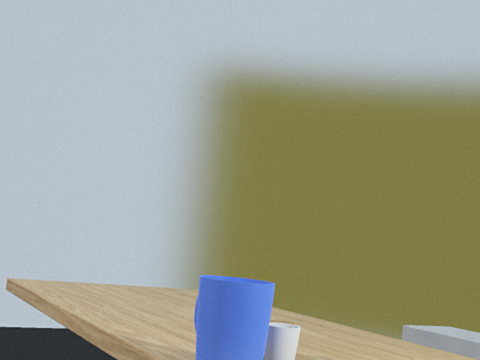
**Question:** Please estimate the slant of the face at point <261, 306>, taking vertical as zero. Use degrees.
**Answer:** 3

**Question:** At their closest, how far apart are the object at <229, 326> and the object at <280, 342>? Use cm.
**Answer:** 2.2

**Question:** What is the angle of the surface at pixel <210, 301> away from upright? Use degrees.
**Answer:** 2

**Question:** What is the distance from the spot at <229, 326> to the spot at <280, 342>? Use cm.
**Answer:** 10.7

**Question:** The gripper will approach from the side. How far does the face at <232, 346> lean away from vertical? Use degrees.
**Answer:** 4

